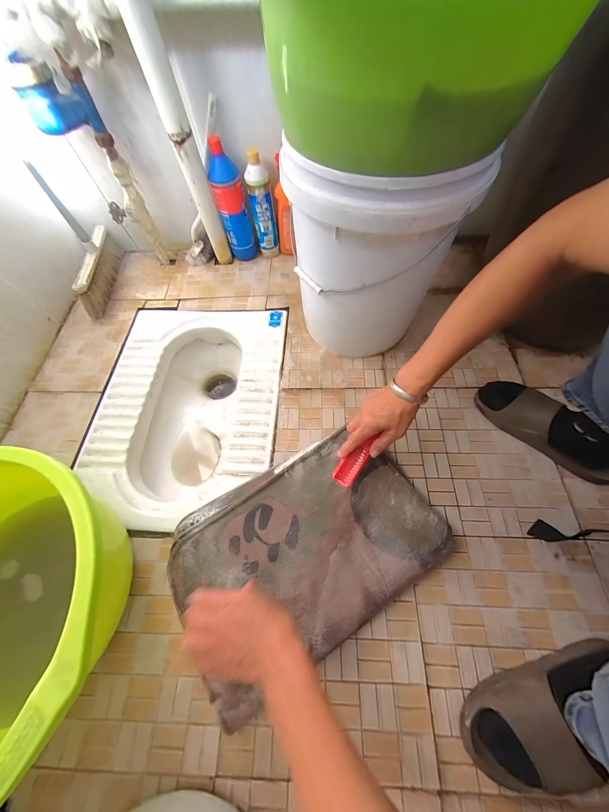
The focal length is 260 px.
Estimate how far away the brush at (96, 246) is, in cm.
63.0
